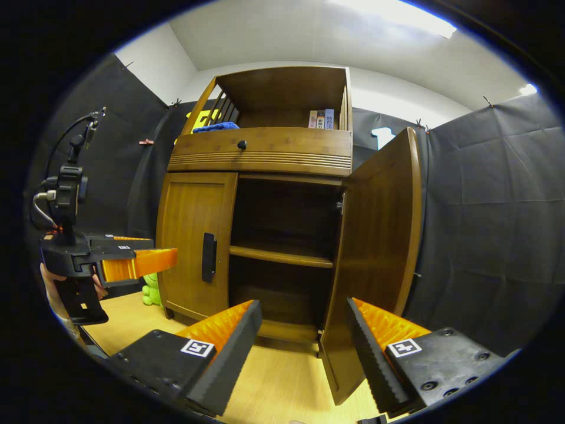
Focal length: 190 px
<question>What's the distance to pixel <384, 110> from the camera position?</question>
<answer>About 107.5 centimeters.</answer>
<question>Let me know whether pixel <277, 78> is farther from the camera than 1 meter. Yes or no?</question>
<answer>no</answer>
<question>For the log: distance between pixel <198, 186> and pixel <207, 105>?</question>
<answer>approx 105.6 centimeters</answer>
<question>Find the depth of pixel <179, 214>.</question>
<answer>Roughly 51.0 centimeters from the viewpoint.</answer>
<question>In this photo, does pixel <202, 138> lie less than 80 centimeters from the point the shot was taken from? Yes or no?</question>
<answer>yes</answer>
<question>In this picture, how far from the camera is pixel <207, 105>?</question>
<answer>About 110.6 centimeters.</answer>
